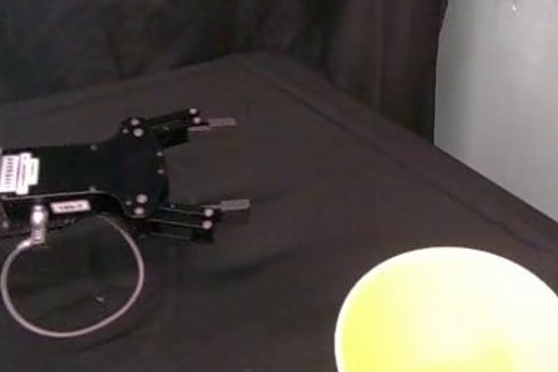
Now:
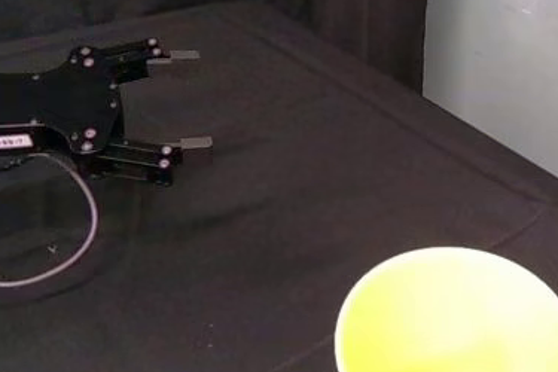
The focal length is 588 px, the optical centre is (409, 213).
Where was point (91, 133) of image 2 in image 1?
[142, 198]
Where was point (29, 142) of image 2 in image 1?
[87, 206]
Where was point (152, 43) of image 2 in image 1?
[193, 113]
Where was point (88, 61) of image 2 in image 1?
[138, 131]
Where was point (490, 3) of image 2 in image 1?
[497, 51]
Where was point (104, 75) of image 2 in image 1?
[152, 143]
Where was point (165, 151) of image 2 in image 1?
[208, 213]
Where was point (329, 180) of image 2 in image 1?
[350, 230]
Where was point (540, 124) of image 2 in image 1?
[547, 165]
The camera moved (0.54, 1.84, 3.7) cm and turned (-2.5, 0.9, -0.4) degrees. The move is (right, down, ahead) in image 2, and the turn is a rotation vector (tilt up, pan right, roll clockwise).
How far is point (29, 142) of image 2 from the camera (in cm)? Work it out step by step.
Same point in image 1: (87, 206)
Lens distortion: small
Without the rotation = (87, 206) rotated by (2.5, -0.9, 0.4) degrees = (75, 178)
Shift in x = 75 − 29 = 46 px
Pixels from centre = 75 − 409 = -334 px
Depth = (focal length × move right − pixels from centre × move ahead) / shift = (588 × 0.54 − (-334) × 3.7) / 46 = (317.52 − (-1235.8)) / 46 = 1553.32 / 46 = 33.8 cm
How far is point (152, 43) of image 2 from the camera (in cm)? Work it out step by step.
Same point in image 1: (193, 113)
Lens distortion: small
Without the rotation = (193, 113) rotated by (2.5, -0.9, 0.4) degrees = (181, 84)
Shift in y = 84 − 43 = 41 px
Pixels from centre = 84 − 213 = -129 px
Depth = (focal length × move down − pixels from centre × move ahead) / shift = (588 × 1.84 − (-129) × 3.7) / 41 = (1081.92 − (-477.3)) / 41 = 1559.22 / 41 = 38.0 cm
